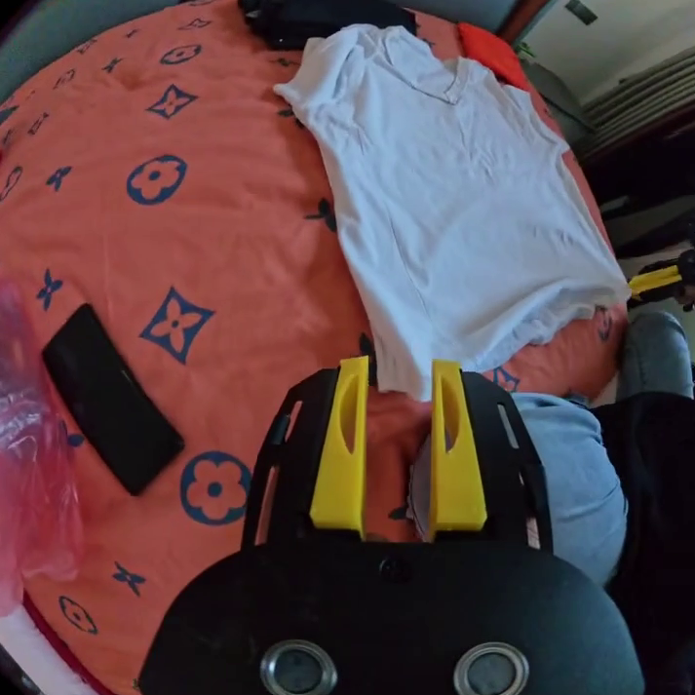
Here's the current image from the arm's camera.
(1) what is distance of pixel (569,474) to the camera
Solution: 0.143 meters.
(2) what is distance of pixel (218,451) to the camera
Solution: 0.247 meters.
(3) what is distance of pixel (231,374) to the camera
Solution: 0.258 meters.
